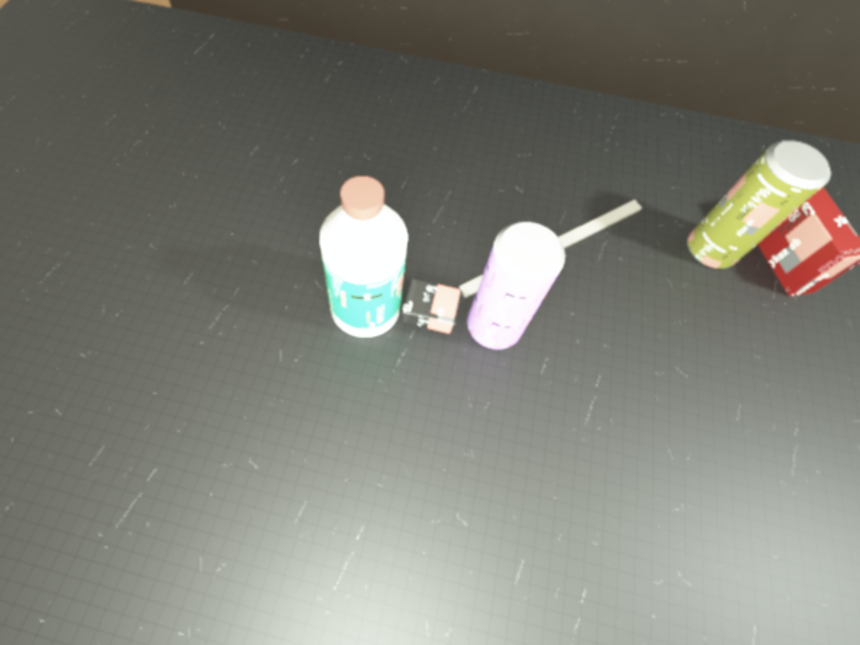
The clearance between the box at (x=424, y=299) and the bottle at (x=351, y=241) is 0.4 cm.
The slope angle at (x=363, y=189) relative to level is 0°.
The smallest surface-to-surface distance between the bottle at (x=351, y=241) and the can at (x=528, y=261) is 6.7 cm.
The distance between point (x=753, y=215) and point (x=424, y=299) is 31.0 cm.
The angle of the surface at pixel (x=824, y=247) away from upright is 1°.
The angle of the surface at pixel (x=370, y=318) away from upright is 0°.
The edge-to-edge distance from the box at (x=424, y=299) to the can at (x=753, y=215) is 25.8 cm.
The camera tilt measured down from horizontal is 63°.
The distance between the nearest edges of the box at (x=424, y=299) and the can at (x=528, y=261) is 1.2 cm.
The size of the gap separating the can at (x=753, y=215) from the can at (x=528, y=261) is 20.8 cm.
